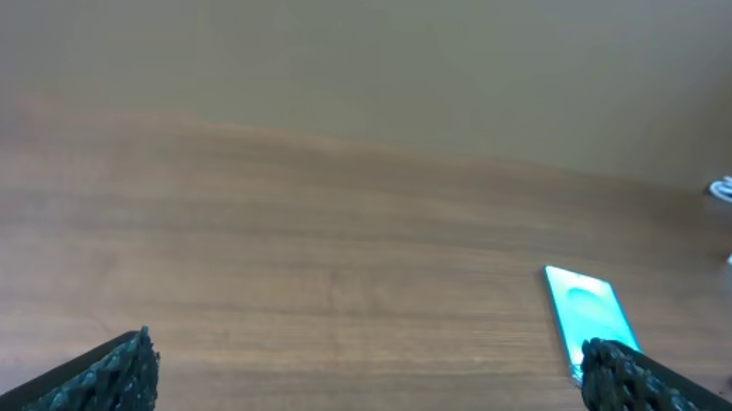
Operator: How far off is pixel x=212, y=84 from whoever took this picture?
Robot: 22 inches.
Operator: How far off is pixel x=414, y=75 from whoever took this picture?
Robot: 24 inches.
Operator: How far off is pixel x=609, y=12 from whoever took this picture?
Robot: 23 inches.
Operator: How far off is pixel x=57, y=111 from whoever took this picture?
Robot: 20 inches.
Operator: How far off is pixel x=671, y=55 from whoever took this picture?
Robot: 25 inches.
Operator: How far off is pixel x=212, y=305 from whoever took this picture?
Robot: 13 inches.
